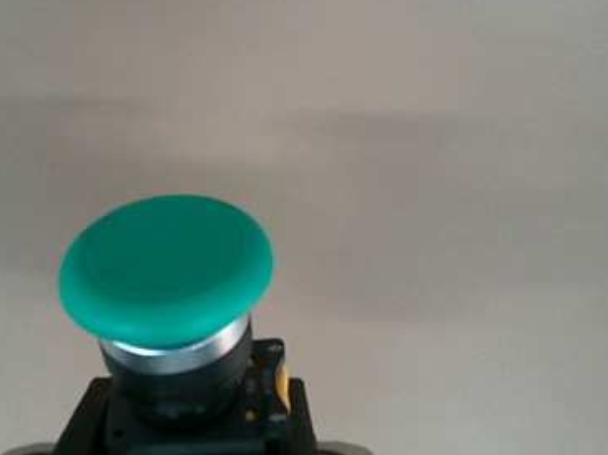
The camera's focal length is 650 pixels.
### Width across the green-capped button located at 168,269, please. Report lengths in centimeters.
The breadth of the green-capped button located at 168,269 is about 3.9 centimeters.

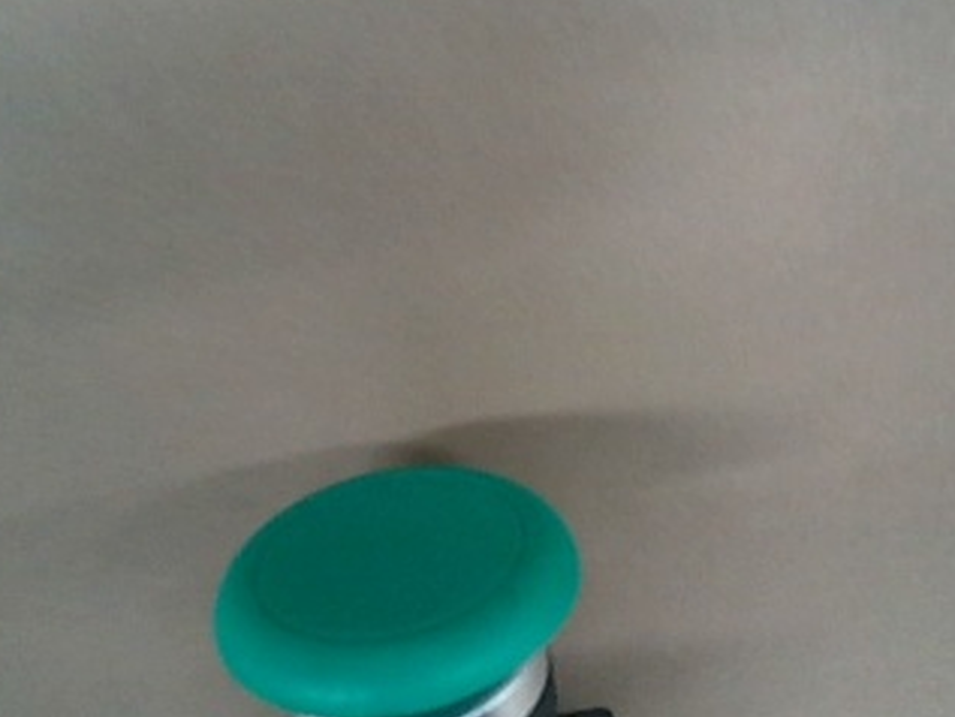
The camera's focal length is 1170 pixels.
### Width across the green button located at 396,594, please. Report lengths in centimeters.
The breadth of the green button located at 396,594 is about 3.9 centimeters.

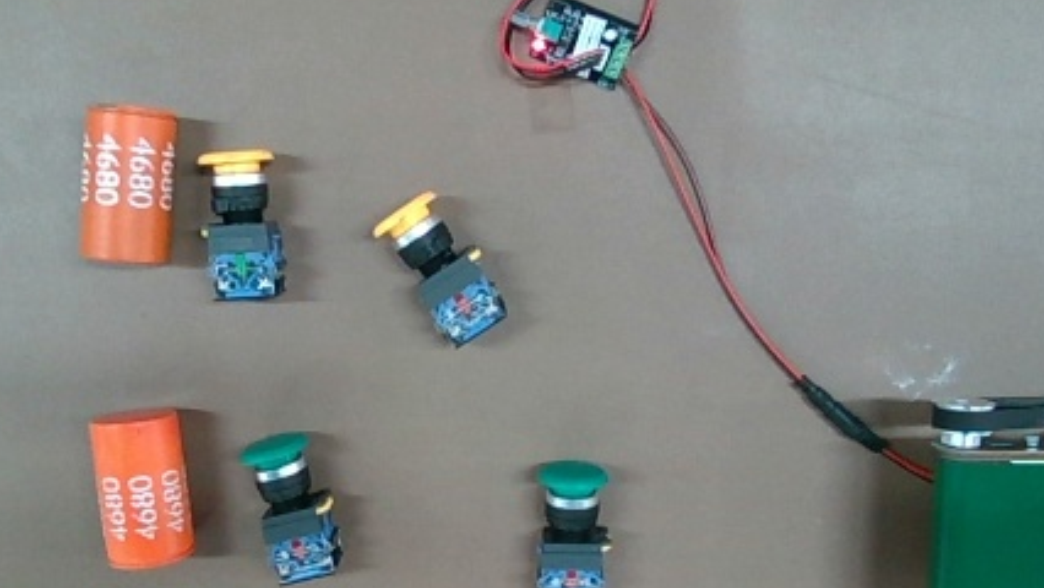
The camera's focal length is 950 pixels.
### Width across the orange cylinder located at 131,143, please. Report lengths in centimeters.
The breadth of the orange cylinder located at 131,143 is about 4.5 centimeters.

